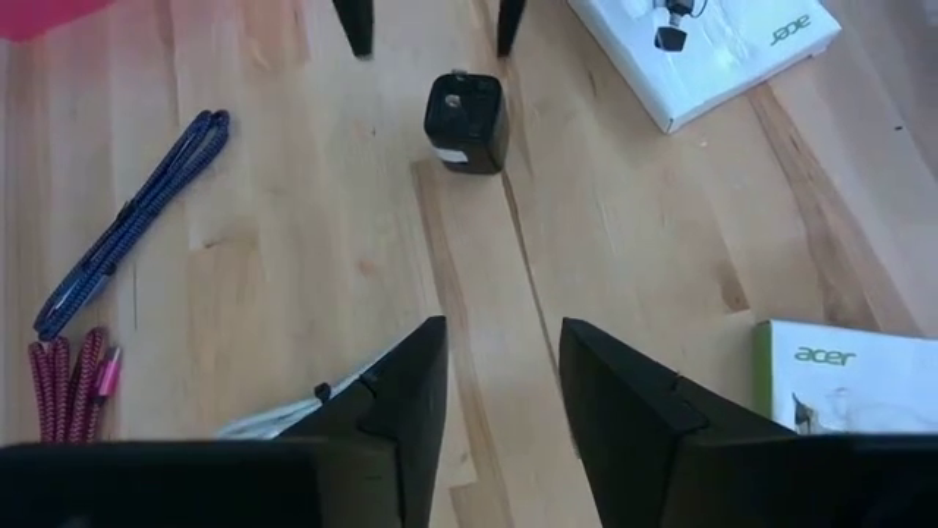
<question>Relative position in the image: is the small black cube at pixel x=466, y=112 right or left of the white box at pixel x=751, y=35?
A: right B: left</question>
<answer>B</answer>
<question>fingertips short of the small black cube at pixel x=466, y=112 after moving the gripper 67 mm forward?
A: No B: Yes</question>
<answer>B</answer>
